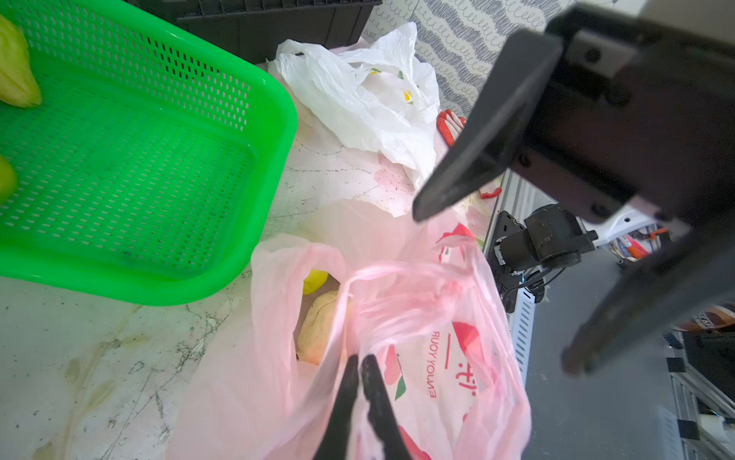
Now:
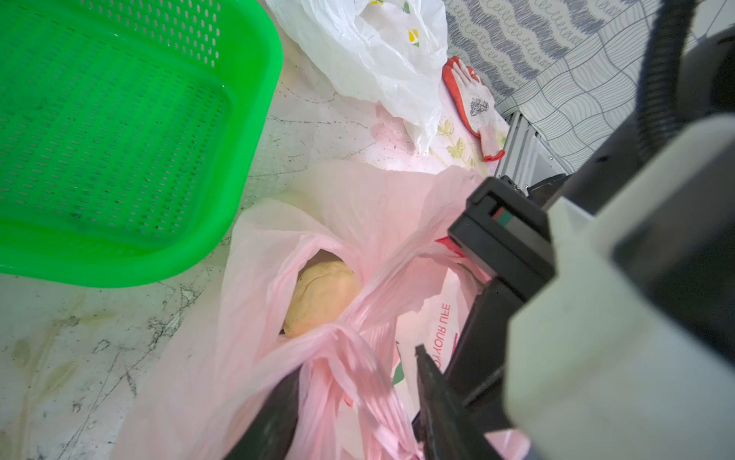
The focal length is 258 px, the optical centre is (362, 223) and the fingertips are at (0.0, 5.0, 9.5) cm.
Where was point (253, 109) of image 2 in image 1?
[274, 162]
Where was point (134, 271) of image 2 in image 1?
[175, 293]
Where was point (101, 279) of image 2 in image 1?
[148, 298]
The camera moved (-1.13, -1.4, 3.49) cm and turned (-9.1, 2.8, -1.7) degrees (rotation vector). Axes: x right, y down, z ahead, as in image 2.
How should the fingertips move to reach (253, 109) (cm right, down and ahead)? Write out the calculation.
Match in image 1: (274, 162)
Lens distortion: small
Without the rotation = (274, 162) rotated by (9.1, -2.8, 1.7) degrees = (257, 112)
Parallax in x = 257 − 253 = 4 px, too small to triangulate
Depth by eye ≈ 22.1 cm
Right of the camera ≈ -9.3 cm
Down from the camera ≈ -9.2 cm
From the fingertips = (right, down, depth) − fingertips = (-9.3, -9.2, 22.1) − (0.0, 5.0, 9.5) = (-9.3, -14.2, 12.6) cm
Between the fingers? no
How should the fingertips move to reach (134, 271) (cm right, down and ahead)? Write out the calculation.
Match in image 1: (175, 293)
Lens distortion: small
Without the rotation = (175, 293) rotated by (9.1, -2.8, 1.7) degrees = (159, 247)
Parallax in x = 159 − 134 = 25 px
Pixels from centre = 159 − 362 = -203 px
Depth = (focal length × move right − pixels from centre × move ahead) ÷ parallax = (258 × (-1.13) − (-203) × 3.49) ÷ 25 = (-291.54 − (-708.47)) ÷ 25 = 416.93 ÷ 25 = 16.7 cm
Right of the camera ≈ -14.8 cm
Down from the camera ≈ 2.9 cm
From the fingertips = (right, down, depth) − fingertips = (-14.8, 2.9, 16.7) − (0.0, 5.0, 9.5) = (-14.8, -2.1, 7.2) cm
Between the fingers? no
